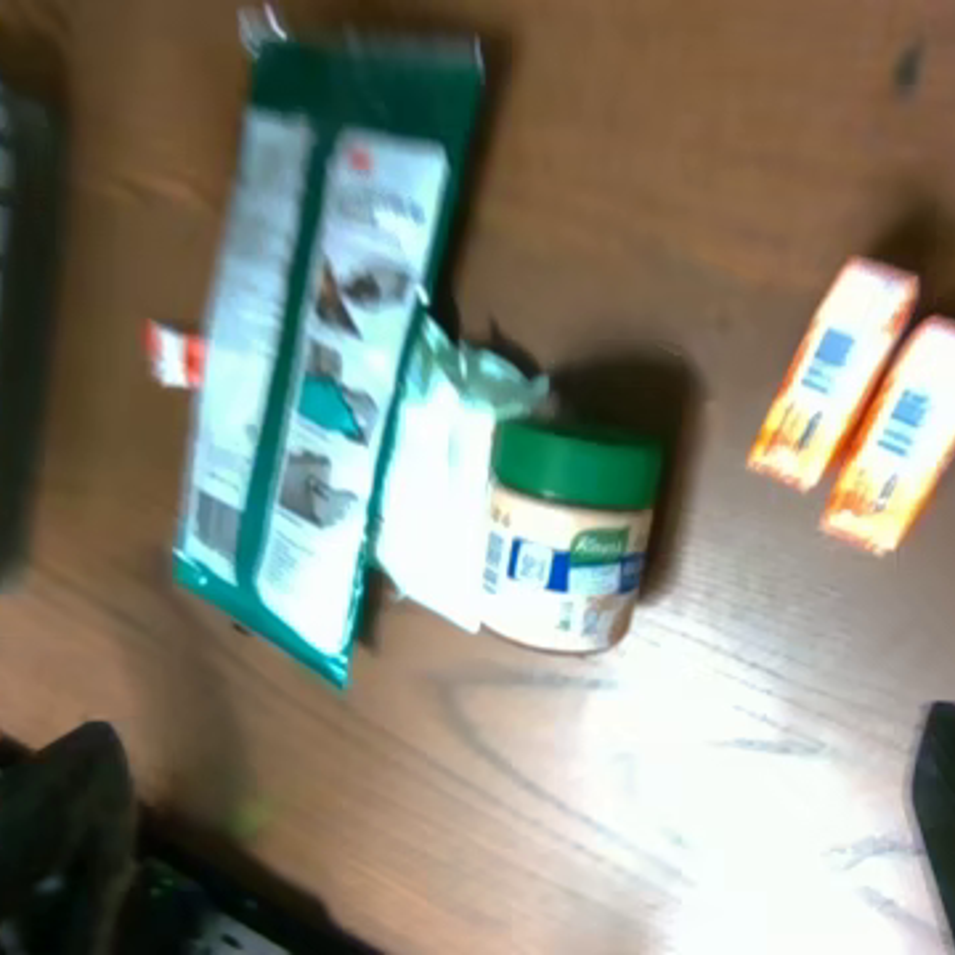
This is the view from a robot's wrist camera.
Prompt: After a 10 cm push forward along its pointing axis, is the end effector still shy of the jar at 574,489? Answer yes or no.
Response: yes

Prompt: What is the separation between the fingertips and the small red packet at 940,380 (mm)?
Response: Something like 231 mm.

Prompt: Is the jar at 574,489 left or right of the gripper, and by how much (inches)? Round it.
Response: My estimate is 1 in right.

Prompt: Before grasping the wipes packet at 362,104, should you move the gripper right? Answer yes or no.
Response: no

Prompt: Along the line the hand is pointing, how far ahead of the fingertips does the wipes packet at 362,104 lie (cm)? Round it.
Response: Around 34 cm to go.

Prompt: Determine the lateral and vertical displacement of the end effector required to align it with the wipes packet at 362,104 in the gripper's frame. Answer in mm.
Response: You'd move 66 mm left and 62 mm up.

